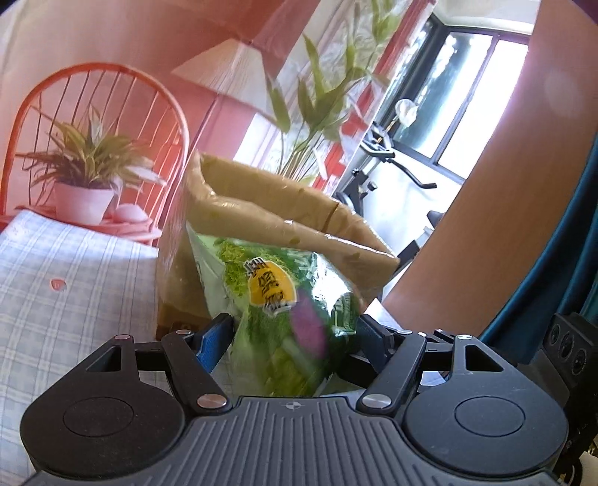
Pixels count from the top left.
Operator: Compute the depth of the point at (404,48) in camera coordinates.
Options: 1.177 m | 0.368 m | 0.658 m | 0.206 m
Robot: 0.658 m
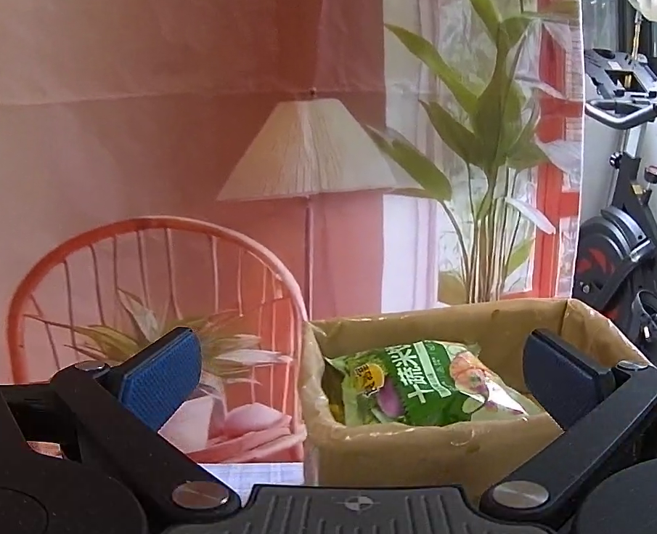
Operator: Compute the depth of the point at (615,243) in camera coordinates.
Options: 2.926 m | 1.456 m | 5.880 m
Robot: 1.456 m
